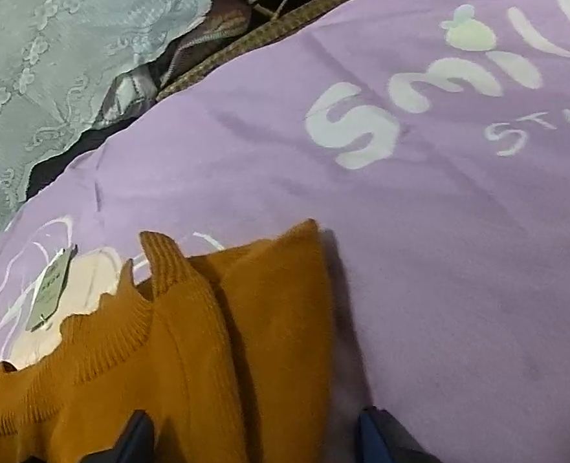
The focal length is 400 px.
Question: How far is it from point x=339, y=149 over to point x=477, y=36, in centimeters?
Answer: 12.5 centimeters

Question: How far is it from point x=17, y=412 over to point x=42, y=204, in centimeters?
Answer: 36.4 centimeters

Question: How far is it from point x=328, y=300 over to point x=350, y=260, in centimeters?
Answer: 2.7 centimeters

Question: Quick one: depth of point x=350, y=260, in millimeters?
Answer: 154 millimeters

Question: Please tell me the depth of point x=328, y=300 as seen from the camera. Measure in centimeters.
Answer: 13.2 centimeters

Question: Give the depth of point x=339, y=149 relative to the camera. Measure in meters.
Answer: 0.210 meters

